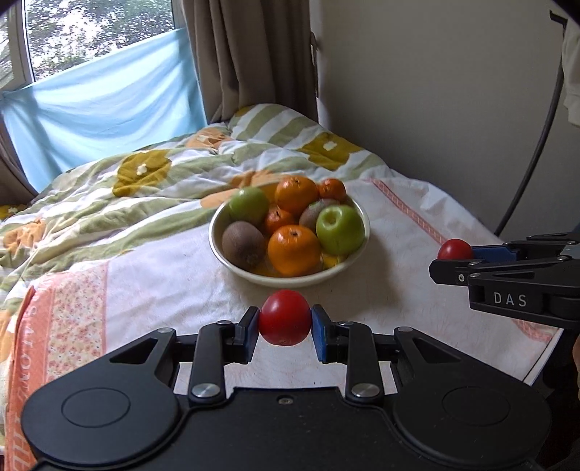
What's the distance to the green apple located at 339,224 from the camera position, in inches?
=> 10.7 in
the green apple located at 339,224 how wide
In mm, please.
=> 52 mm
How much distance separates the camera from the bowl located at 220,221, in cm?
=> 34.7 cm
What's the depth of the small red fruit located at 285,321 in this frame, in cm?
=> 13.3 cm
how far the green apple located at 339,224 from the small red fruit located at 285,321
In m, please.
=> 0.161 m
